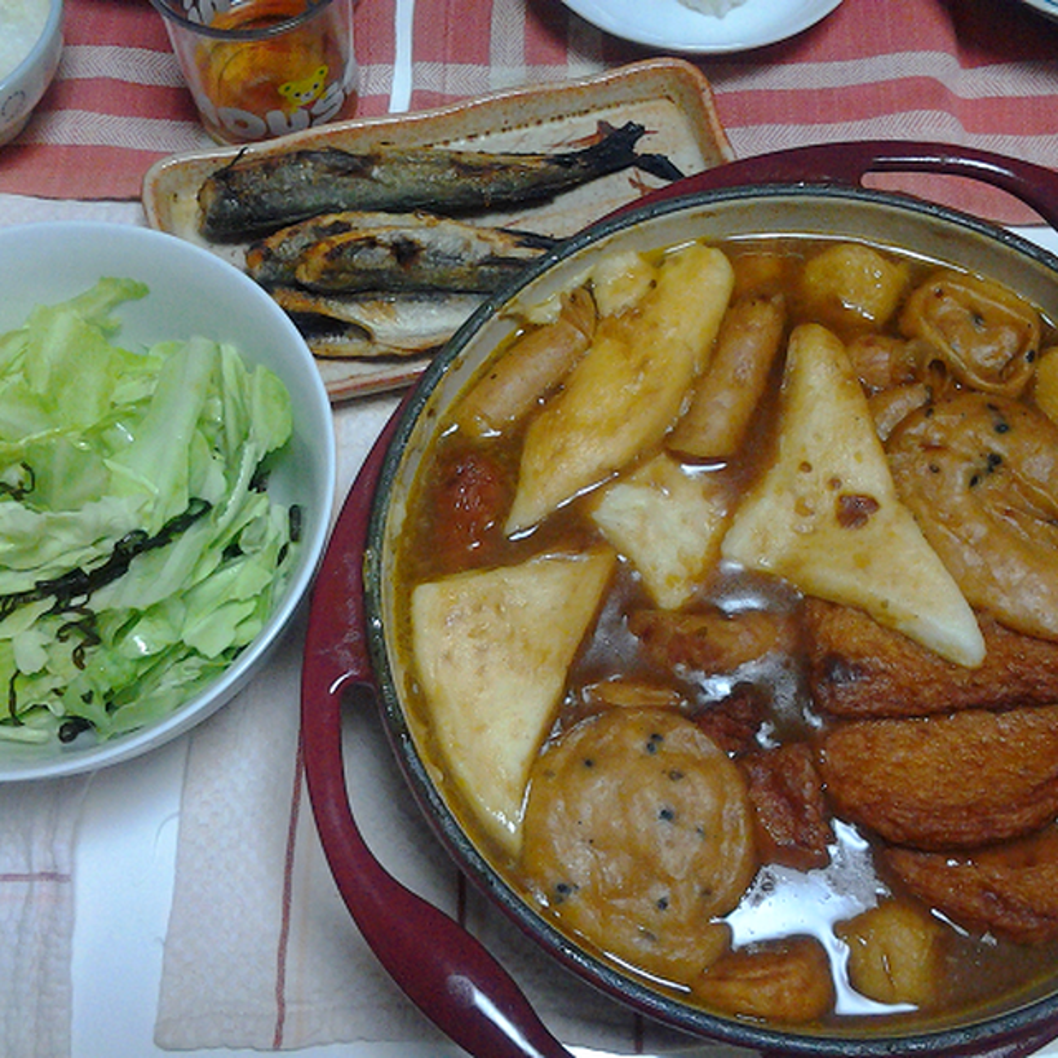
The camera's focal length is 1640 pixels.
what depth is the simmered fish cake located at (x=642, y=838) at Approx. 44.1 centimeters
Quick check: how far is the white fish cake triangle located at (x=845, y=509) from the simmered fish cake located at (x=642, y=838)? Approx. 10.9 centimeters
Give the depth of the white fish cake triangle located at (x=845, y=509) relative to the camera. Approx. 46.2 centimeters
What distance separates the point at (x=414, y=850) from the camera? Approx. 50.3 centimeters
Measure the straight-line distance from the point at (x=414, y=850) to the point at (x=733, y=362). Approx. 17.7 centimeters
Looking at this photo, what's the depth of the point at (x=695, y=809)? Approx. 44.0 centimeters
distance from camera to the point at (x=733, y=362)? Approx. 48.2 centimeters
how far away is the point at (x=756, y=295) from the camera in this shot Approx. 50.0 centimeters
